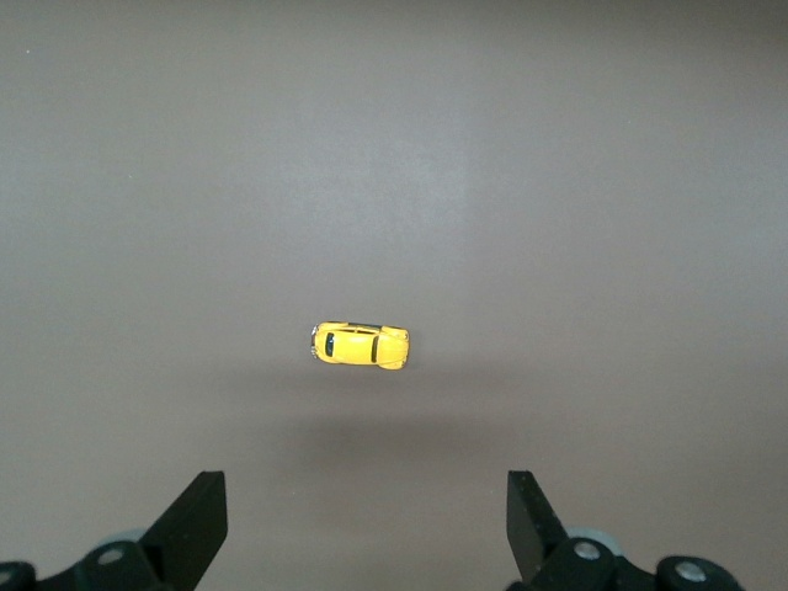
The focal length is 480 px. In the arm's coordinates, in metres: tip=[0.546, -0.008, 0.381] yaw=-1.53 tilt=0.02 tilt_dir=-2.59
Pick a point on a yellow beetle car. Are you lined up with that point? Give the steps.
Yellow beetle car: pixel (351, 344)
Where the gripper would land: (386, 319)
Offset right in the image ≈ -0.038 m
Offset up in the image ≈ -0.020 m
Image right, in the arm's axes = (cos(yaw), sin(yaw)) = (cos(-1.53), sin(-1.53)) = (0.041, -0.999)
Image up, in the arm's axes = (-sin(yaw), cos(yaw)) = (0.999, 0.041)
Move = offset right × image right + offset up × image up = -0.038 × (0.041, -0.999) + (-0.020) × (0.999, 0.041) = (-0.022, 0.037) m
Target = tip + move = (0.546, -0.008) + (-0.022, 0.037) = (0.524, 0.029) m
Distance to move = √((-0.022)² + 0.037²) = 0.043 m
Lined up (within 0.02 m)? 0.043 ≥ 0.02, so no
